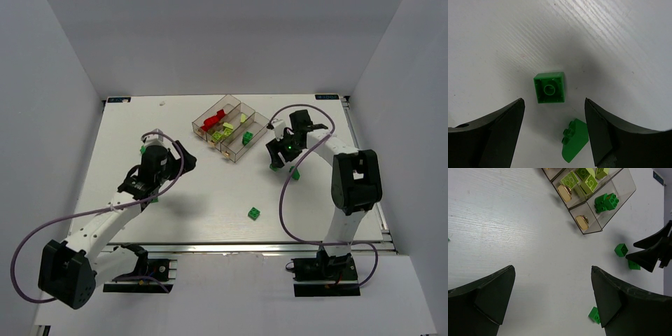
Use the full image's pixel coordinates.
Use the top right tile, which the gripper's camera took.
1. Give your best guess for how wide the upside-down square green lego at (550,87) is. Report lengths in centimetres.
3.2 centimetres
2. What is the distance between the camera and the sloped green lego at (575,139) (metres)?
0.166 metres
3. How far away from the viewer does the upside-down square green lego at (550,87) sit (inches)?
6.2 inches
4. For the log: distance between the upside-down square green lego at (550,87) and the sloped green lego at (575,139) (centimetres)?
7.0 centimetres
